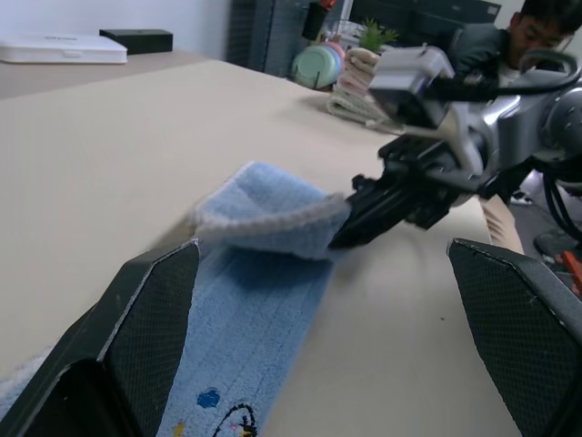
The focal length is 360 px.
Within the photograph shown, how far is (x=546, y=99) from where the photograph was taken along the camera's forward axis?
0.270m

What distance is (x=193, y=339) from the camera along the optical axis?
0.194 m

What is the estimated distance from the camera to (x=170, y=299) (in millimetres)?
80

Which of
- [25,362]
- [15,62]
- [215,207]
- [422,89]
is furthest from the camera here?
[15,62]

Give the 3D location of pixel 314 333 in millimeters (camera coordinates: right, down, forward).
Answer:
(15, 72, 225)

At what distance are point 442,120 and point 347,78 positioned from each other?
45.7cm

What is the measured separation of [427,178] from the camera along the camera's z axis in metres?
0.247

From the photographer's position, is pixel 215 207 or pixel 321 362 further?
pixel 215 207

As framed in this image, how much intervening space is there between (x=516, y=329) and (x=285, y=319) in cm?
16.4

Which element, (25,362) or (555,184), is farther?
(555,184)

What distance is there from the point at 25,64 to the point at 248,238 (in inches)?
21.81

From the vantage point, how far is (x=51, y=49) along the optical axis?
21.95 inches

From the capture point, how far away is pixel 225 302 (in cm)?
22.0

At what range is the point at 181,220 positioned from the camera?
0.291 meters

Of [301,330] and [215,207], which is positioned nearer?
[301,330]

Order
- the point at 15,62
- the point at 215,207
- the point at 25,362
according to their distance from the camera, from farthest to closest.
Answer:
the point at 15,62 > the point at 215,207 > the point at 25,362

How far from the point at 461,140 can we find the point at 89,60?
62.7 centimetres

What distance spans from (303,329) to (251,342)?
0.035m

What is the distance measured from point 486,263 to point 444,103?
0.183m

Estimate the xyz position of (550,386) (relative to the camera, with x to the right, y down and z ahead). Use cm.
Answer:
(4.6, 2.9, 6.2)

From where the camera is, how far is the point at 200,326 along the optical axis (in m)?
0.203

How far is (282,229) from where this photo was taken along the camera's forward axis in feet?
0.749

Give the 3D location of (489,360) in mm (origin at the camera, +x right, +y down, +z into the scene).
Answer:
(46, 32, 80)
